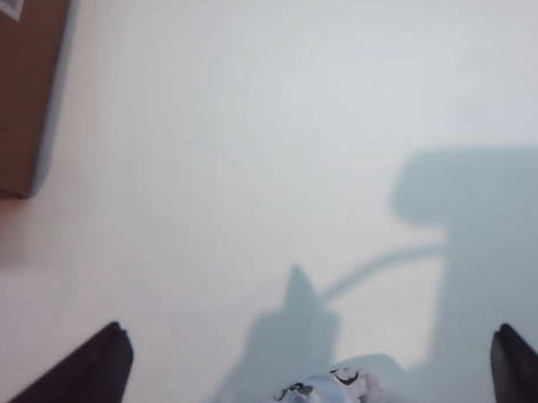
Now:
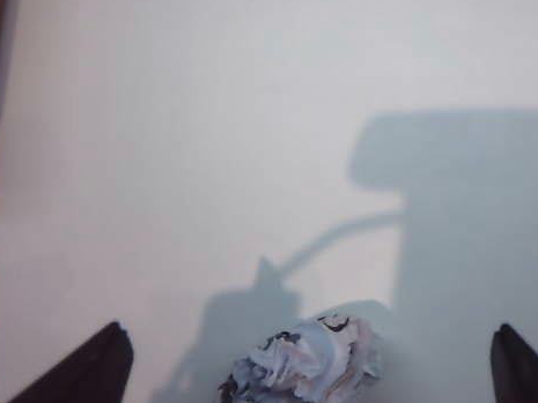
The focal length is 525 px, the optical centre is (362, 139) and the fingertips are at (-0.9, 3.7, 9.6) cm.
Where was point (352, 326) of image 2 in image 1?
[361, 380]
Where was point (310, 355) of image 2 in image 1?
out of view
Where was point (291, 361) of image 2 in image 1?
out of view
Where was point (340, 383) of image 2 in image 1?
out of view
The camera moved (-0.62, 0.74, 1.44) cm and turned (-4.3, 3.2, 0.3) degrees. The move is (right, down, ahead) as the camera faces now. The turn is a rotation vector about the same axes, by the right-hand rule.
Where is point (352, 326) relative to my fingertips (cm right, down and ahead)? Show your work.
Same point in image 1: (361, 380)
Lens distortion: small
Without the rotation = (361, 380) rotated by (4.3, -3.2, -0.3) degrees = (333, 334)
Parallax in x = 333 − 352 = -19 px
Pixels from centre = 333 − 362 = -29 px
Depth = (focal length × move right − pixels from centre × move ahead) / parallax = (525 × (-0.62) − (-29) × 1.44) / (-19) = (-325.5 − (-41.76)) / (-19) = -283.74 / (-19) = 14.9 cm
Right of the camera = (x − centre x) × depth / focal length = (352 − 362) × 14.9 / 525 = -0.3 cm
Down from the camera = (y − centre y) × depth / focal length = (326 − 139) × 14.9 / 525 = 5.3 cm
Offset = (right, down, depth) − fingertips = (-0.3, 5.3, 14.9) − (-0.9, 3.7, 9.6) = (0.6, 1.6, 5.3) cm
Is that point where the fingertips would close? no
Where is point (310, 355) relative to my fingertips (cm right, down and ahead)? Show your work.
Same point in image 1: out of view, so can't triangulate
Depth by eye ≈ 14.6 cm
Right of the camera = (x − centre x) × depth / focal length = (310 − 362) × 14.6 / 525 = -1.4 cm
Down from the camera = (y − centre y) × depth / focal length = (355 − 139) × 14.6 / 525 = 6.0 cm
Offset = (right, down, depth) − fingertips = (-1.4, 6.0, 14.6) − (-0.9, 3.7, 9.6) = (-0.5, 2.3, 5.0) cm
Is that point where the fingertips would close? no
